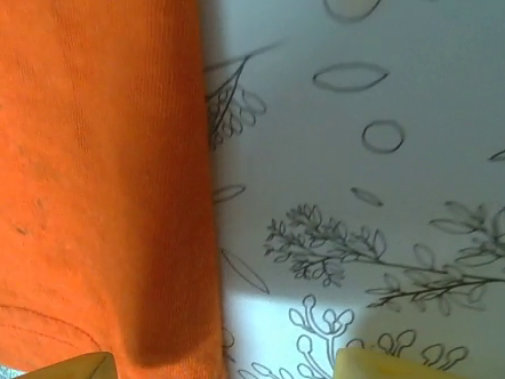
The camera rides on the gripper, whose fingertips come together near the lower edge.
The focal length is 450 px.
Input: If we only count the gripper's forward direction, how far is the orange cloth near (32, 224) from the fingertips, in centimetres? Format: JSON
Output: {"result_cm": 3.3}
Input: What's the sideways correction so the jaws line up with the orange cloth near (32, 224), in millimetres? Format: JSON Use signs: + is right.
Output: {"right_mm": -50}
